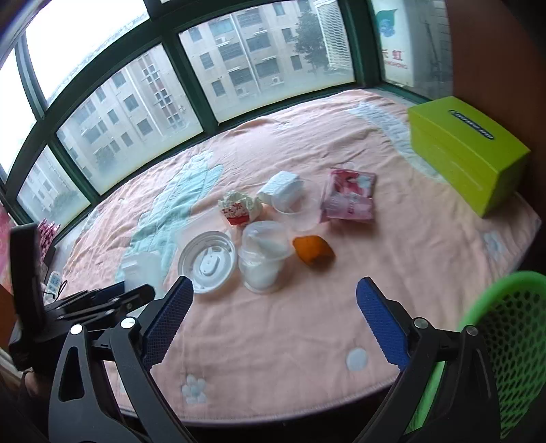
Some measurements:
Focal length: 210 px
- How far does the camera sit from pixel (174, 163)?
- I'd estimate 60.1 cm.
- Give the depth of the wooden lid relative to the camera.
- I can't answer that: there isn't a wooden lid in the photo.
- Is the camera more than 49 cm away from the pink packet? Write 1 for yes and 0 for no.
- 0
